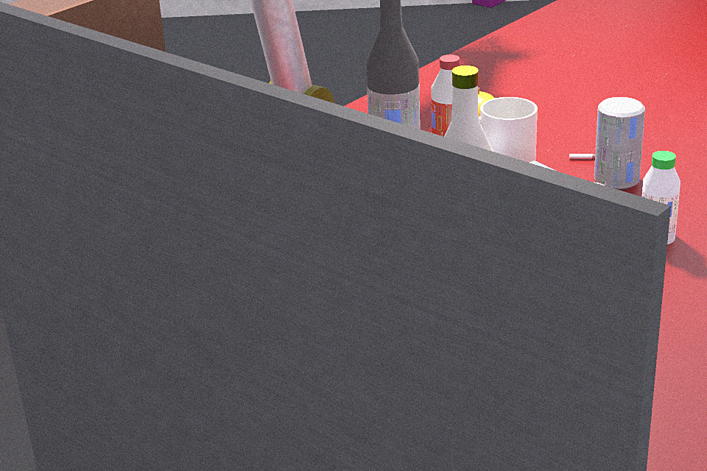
Depth difference? the spot at pixel (596,109) vs. the can at (618,143).
A: 0.10 m B: 0.30 m C: 0.18 m D: 0.06 m

B

Depth estimate for the mug at (510,126), please.
A: 1.81 m B: 2.69 m C: 1.21 m

A

If I'm looking through this camera, how far away is the spot at pixel (670,199)?
A: 0.98 m B: 0.60 m C: 1.61 m

C

the depth at the spot at pixel (280,82)?
A: 0.87 m B: 0.43 m C: 0.21 m D: 1.79 m

D

Tell me how far into the scene the spot at pixel (131,352) sits, measured from the camera.
A: 2.54 m B: 1.49 m

B

Could you estimate how far the spot at pixel (109,71) is from the camera?
A: 1.87 m B: 1.28 m

B

depth check: the spot at pixel (518,243) vs the spot at pixel (110,238), which is farther
A: the spot at pixel (110,238) B: the spot at pixel (518,243)

A

